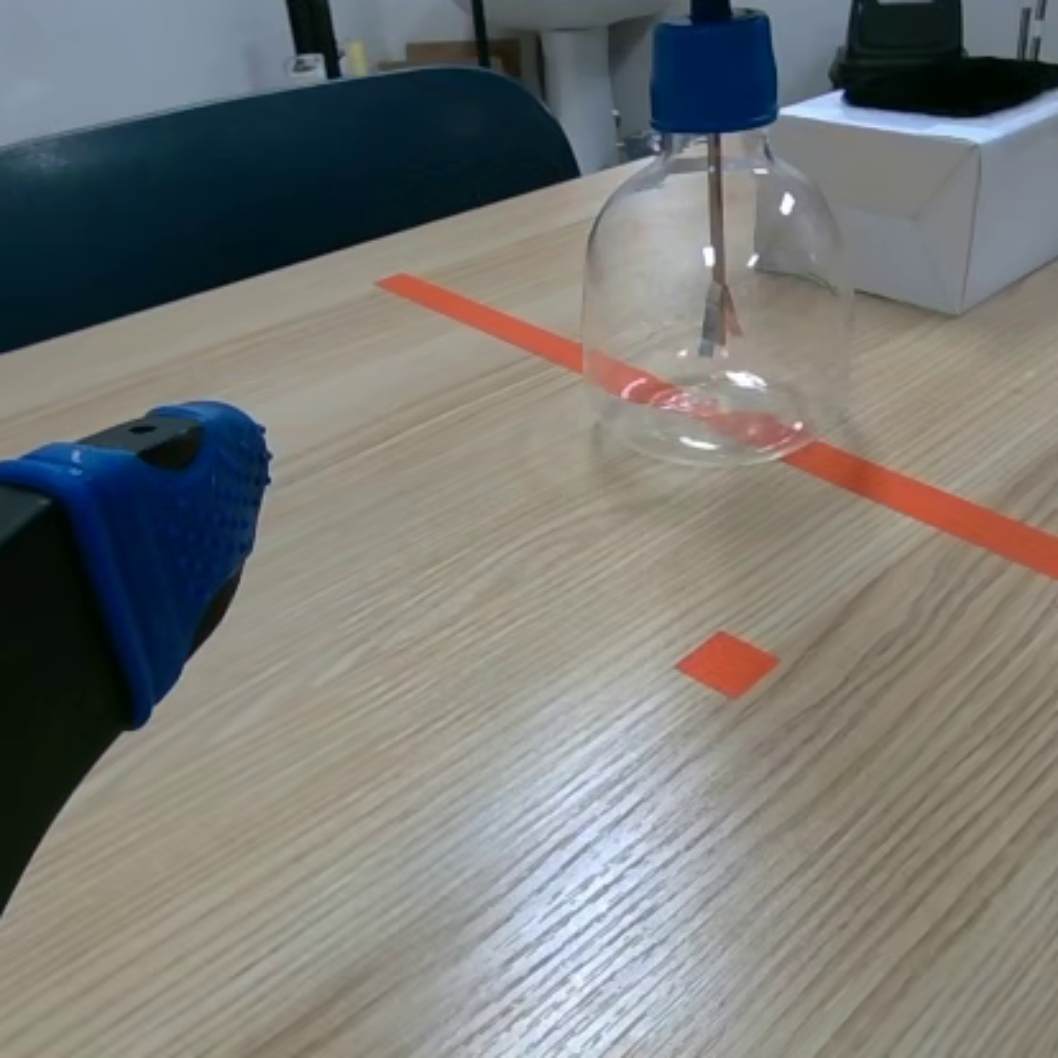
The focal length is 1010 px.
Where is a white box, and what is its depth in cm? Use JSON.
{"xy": [951, 208], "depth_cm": 42.4}
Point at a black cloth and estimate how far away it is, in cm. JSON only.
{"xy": [967, 85], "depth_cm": 46.8}
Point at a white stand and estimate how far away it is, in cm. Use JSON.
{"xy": [576, 54], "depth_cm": 232.1}
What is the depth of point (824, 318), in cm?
32.9
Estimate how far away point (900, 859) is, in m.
0.205
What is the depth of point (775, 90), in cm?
30.9
